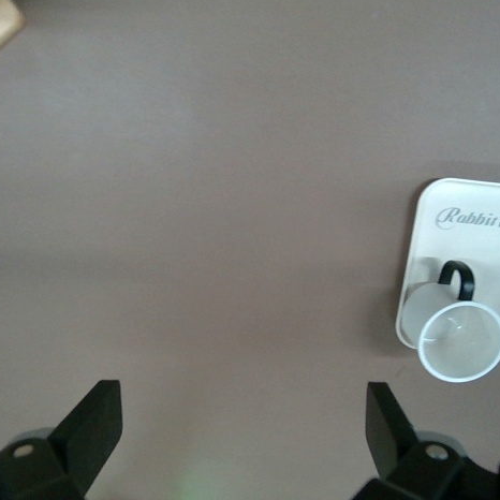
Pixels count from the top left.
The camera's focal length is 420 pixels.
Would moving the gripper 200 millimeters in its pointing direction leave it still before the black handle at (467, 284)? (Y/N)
Y

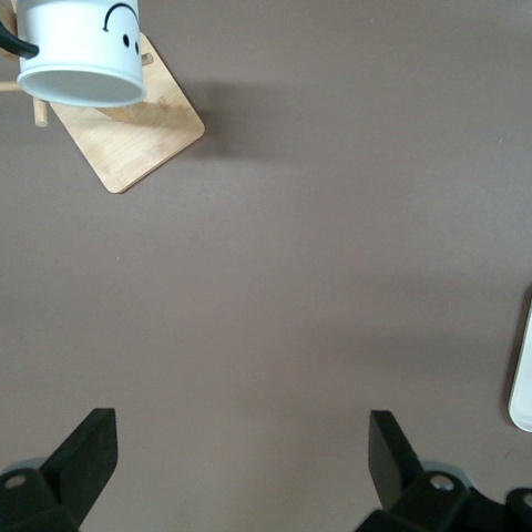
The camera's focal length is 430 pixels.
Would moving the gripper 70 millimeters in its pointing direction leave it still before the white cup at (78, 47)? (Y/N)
Y

